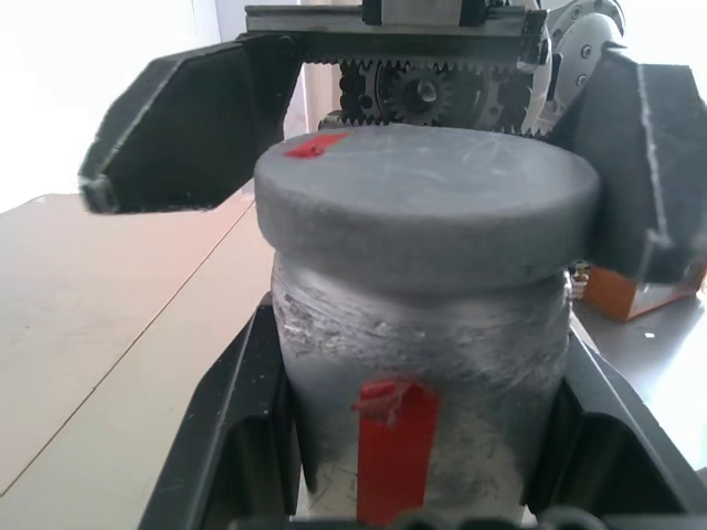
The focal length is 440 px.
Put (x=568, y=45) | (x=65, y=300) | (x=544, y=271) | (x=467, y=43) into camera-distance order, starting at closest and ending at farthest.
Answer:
(x=544, y=271) < (x=467, y=43) < (x=568, y=45) < (x=65, y=300)

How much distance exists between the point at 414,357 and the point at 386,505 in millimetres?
26

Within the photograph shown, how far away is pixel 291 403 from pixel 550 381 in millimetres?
38

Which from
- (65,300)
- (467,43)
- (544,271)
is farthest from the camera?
(65,300)

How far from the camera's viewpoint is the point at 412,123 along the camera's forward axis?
0.361 ft

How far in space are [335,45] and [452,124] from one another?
34mm

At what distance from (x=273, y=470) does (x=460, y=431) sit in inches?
1.07

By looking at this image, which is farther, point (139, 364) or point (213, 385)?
point (139, 364)

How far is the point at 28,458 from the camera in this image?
0.864 feet

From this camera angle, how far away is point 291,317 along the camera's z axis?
61 mm

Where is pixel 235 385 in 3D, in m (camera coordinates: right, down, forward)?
(-0.017, 0.017, 0.062)

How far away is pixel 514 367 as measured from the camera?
5.6cm

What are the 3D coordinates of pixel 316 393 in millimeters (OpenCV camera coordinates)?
(-5, 18, 61)

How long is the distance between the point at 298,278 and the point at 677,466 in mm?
54

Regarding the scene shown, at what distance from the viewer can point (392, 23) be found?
97mm

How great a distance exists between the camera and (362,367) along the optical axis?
5.6 cm

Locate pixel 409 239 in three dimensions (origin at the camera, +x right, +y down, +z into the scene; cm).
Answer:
(0.7, -0.3, 5.3)

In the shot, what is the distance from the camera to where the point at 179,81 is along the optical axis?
6.5 cm

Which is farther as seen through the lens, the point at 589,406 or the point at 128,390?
the point at 128,390

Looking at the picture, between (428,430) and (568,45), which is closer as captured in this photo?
(428,430)

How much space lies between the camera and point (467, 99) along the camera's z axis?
10.3 centimetres

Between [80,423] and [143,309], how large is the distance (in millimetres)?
144

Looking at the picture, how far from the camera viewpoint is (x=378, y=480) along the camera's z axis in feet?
0.203
